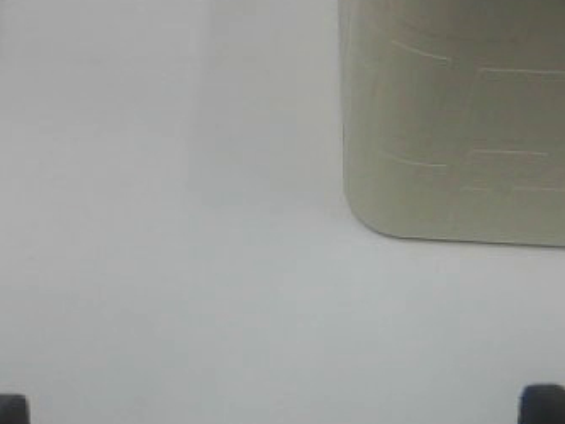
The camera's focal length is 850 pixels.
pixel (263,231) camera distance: 17.9 inches
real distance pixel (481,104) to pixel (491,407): 5.5 inches
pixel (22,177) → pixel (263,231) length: 5.5 inches
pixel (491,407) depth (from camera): 15.5 inches
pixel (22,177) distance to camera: 18.6 inches
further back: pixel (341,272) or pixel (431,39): pixel (341,272)
